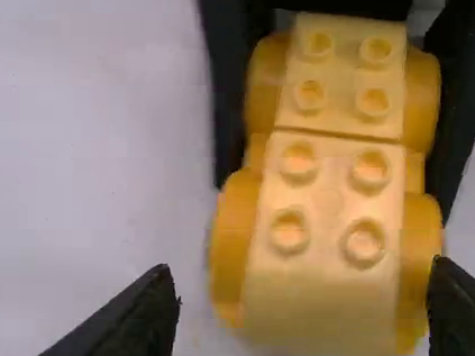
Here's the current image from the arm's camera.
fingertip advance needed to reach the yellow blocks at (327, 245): 1.1 centimetres
